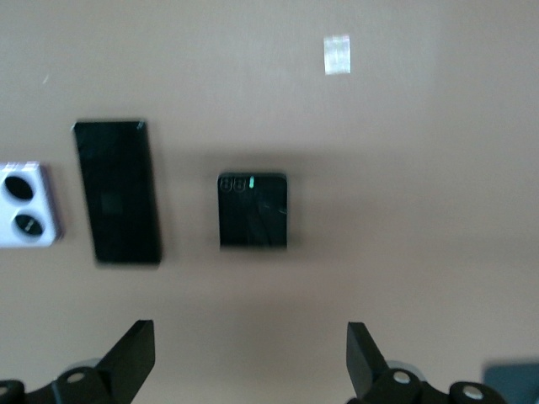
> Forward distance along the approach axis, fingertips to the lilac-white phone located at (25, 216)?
about 7.1 inches
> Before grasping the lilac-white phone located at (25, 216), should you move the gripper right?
no
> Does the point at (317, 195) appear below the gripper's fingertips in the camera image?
no
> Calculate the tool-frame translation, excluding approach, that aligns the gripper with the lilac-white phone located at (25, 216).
left 9.8 inches, then up 1.4 inches
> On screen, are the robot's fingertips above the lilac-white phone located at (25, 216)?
no
